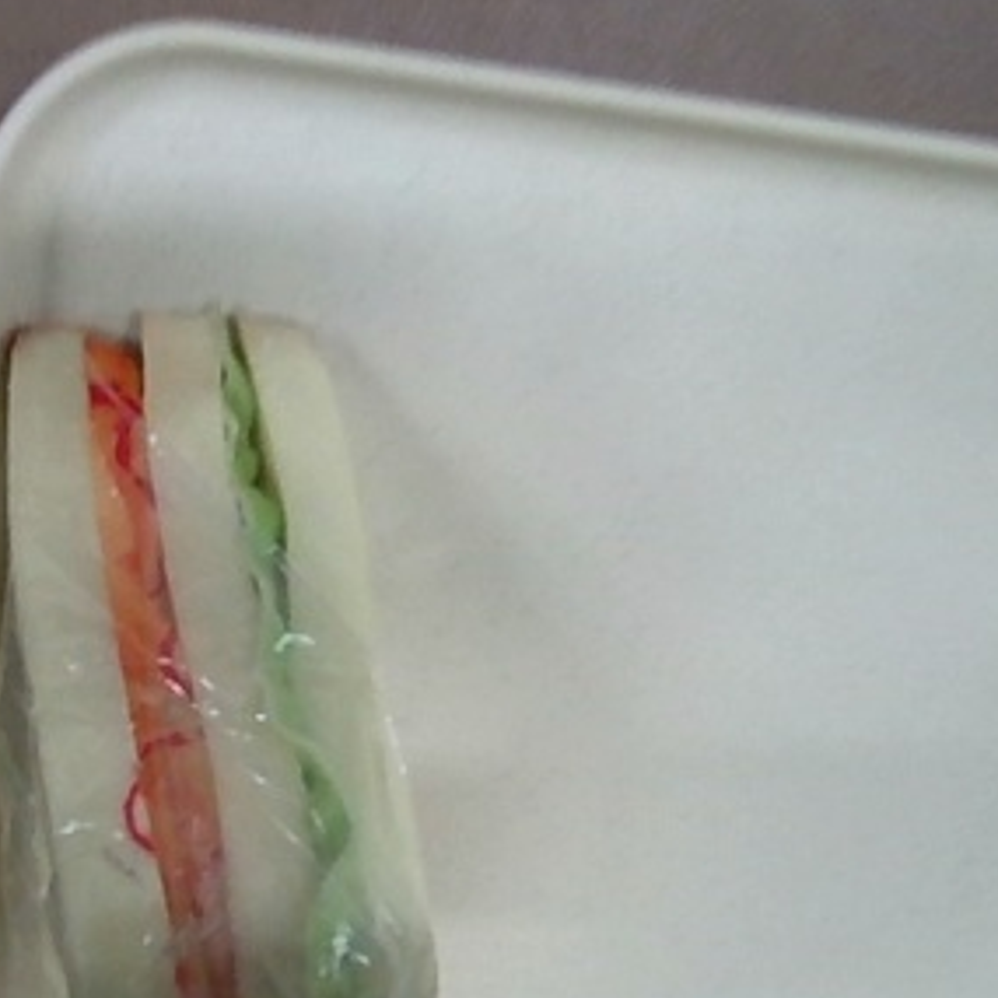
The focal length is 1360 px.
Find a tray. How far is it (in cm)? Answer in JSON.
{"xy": [922, 544], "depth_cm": 23.8}
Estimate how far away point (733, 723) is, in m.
0.24
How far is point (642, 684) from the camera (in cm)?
24.0
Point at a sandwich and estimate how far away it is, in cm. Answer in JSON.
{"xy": [239, 901], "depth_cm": 15.1}
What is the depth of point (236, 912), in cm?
15.1
